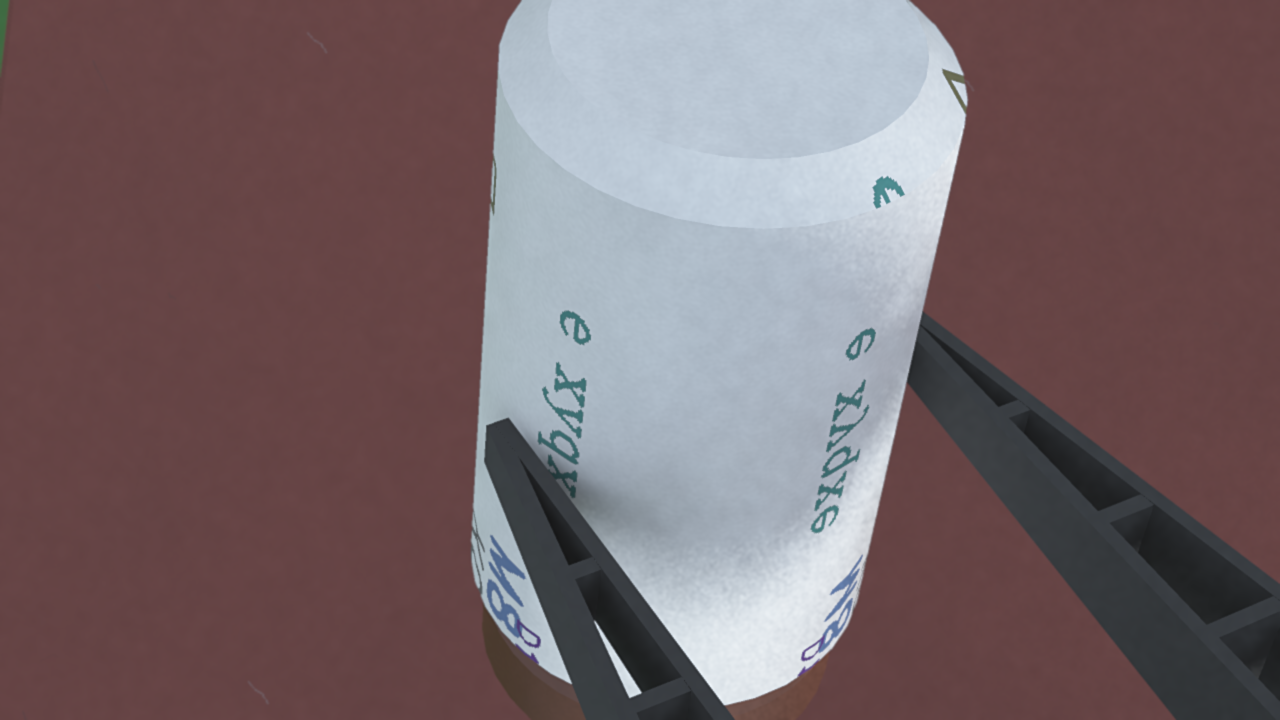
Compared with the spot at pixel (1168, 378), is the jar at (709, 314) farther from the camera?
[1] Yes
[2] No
[2]
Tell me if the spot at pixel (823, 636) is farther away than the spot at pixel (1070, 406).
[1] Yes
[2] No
[2]
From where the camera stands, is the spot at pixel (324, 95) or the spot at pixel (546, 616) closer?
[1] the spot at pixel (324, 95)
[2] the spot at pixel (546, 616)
[2]
